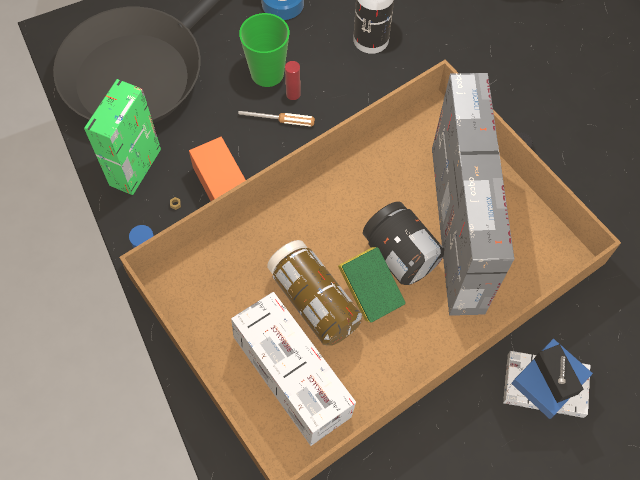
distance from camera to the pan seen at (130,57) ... 1.44 m
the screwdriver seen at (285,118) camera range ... 1.38 m
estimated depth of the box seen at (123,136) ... 1.22 m
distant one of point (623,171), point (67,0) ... point (67,0)
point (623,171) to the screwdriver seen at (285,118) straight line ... 0.55 m
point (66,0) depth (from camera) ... 2.33 m
